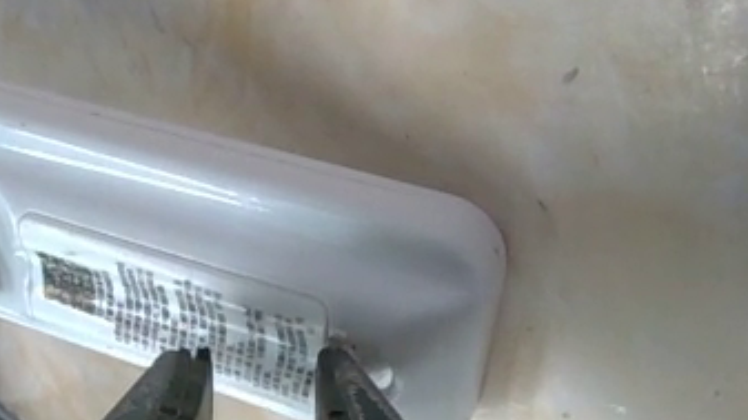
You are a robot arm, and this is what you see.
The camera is 10.2 cm above the tabletop.
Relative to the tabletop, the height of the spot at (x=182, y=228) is 3.6 cm.
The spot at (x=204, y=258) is 3.5 cm above the tabletop.
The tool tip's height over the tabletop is 3.6 cm.
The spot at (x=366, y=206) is 1.7 cm above the tabletop.
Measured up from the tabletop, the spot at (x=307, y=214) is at 2.4 cm.
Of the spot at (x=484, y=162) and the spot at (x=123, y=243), the spot at (x=484, y=162) is lower.
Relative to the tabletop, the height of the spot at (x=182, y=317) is 3.8 cm.
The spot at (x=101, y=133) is 3.9 cm above the tabletop.
